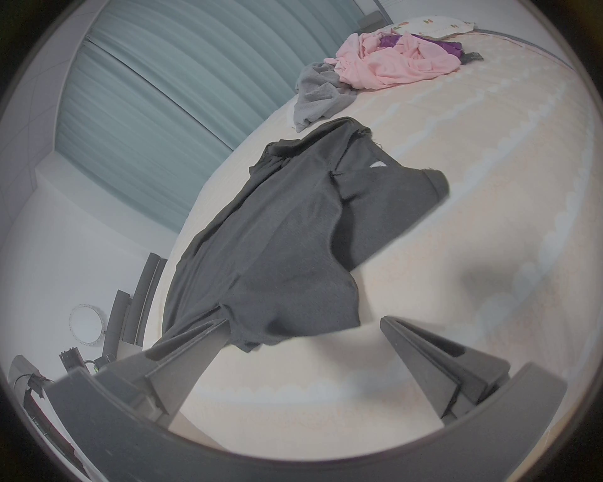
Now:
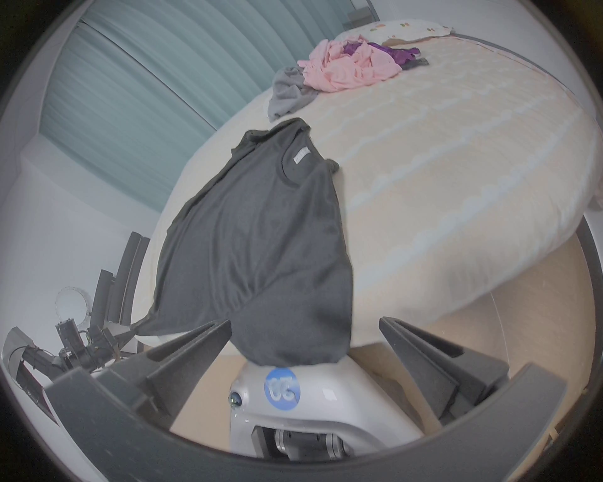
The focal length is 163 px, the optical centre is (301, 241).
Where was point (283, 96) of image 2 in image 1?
[314, 97]
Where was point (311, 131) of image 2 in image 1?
[373, 135]
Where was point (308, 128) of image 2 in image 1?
[368, 131]
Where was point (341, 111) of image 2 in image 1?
[412, 109]
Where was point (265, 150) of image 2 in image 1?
[301, 166]
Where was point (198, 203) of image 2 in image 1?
[208, 238]
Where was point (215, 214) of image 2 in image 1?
[228, 263]
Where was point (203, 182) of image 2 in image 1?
[216, 209]
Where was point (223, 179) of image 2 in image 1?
[240, 207]
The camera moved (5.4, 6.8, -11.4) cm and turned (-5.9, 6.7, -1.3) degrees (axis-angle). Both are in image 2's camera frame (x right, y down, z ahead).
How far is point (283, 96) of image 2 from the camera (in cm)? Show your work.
Same point in image 1: (314, 97)
Lens distortion: too large to triangulate
Depth ≈ 35.8 cm
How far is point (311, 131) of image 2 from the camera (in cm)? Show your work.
Same point in image 1: (373, 135)
Lens distortion: too large to triangulate
Depth ≈ 28.1 cm
